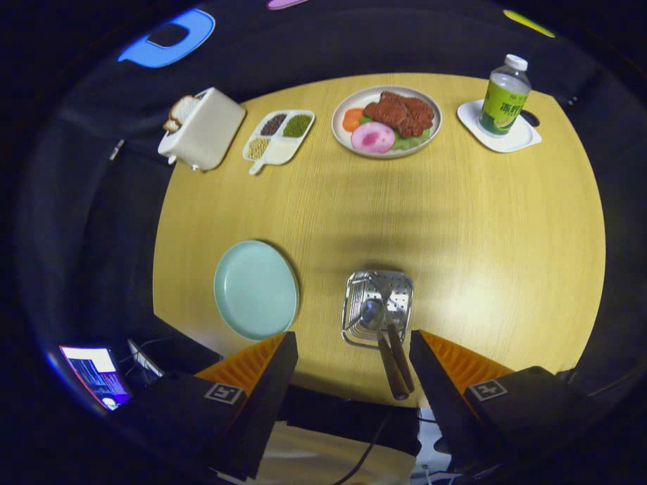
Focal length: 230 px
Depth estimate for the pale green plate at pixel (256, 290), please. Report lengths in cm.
~42.0 cm
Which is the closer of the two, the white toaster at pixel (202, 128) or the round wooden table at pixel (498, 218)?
the round wooden table
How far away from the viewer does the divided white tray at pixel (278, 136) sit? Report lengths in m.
~0.450 m
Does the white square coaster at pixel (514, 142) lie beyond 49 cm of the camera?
no
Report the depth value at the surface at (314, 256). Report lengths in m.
~0.385 m
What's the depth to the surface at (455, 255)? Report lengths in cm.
~29.1 cm
